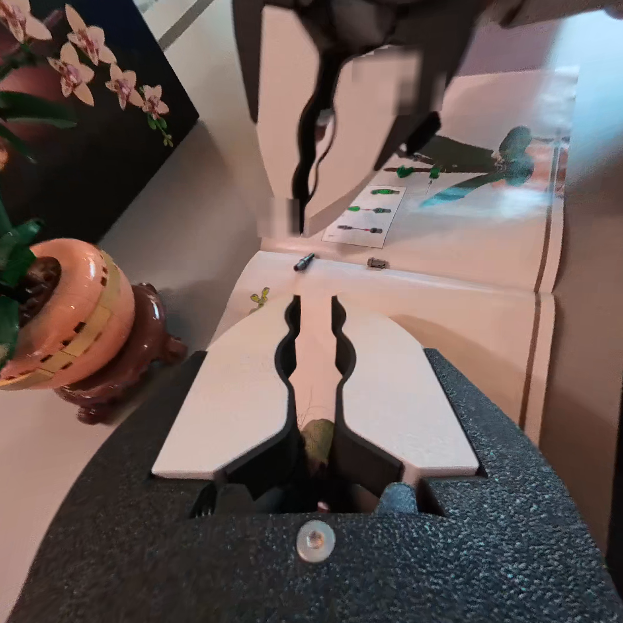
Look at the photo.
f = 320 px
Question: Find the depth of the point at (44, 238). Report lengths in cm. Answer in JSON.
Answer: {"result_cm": 25.6}

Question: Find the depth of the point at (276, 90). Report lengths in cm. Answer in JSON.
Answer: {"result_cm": 13.8}

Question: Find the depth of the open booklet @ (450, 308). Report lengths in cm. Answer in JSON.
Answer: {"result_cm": 16.9}

